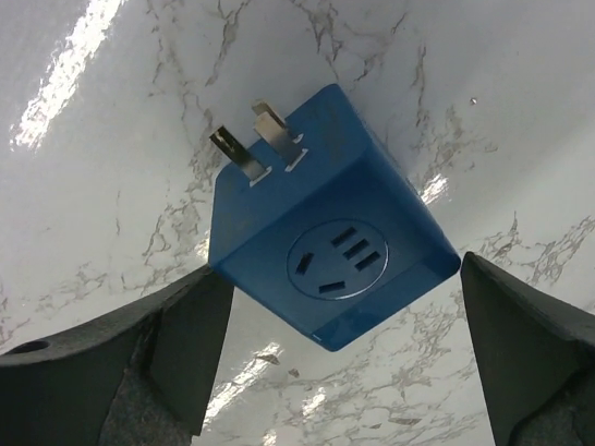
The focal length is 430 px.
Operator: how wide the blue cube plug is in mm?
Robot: 56
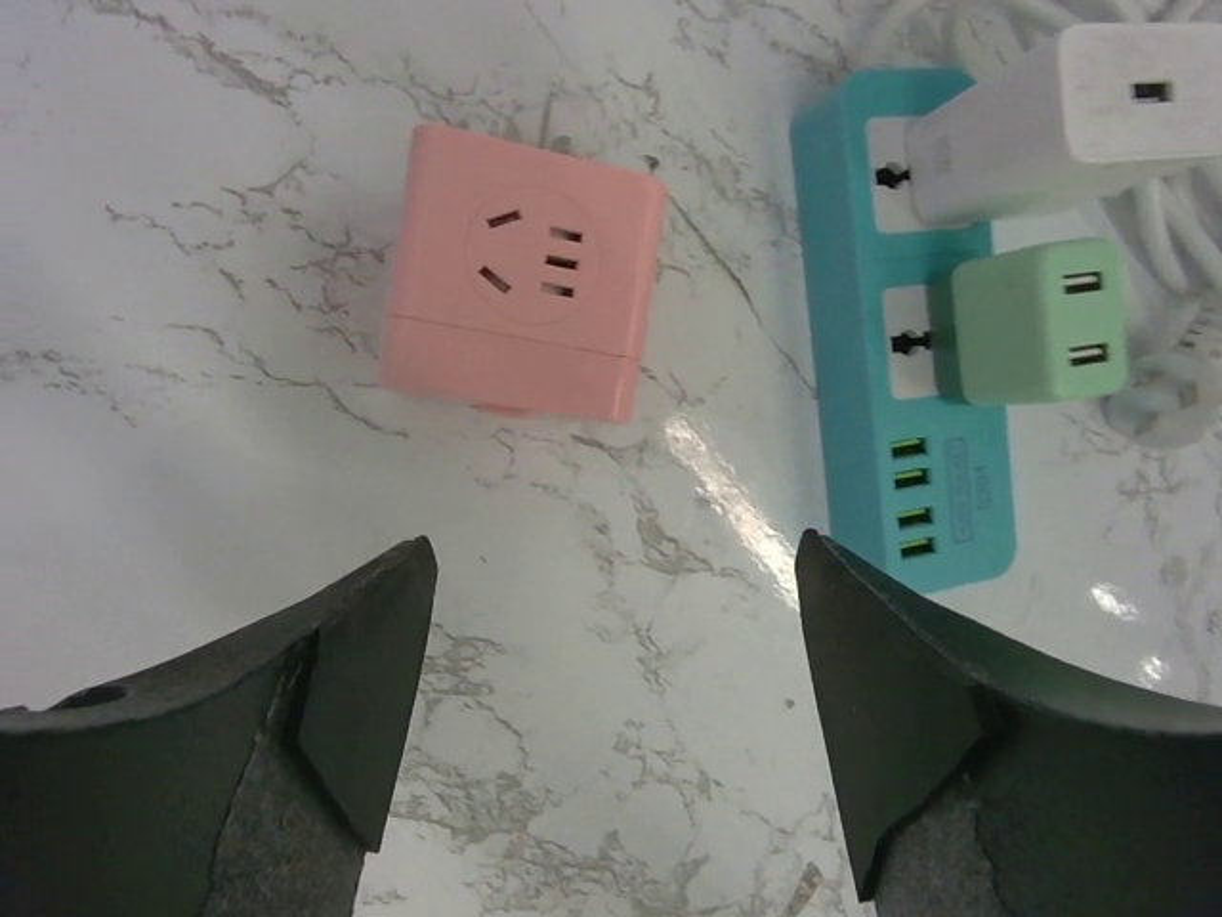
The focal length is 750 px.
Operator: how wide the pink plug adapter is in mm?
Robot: 57
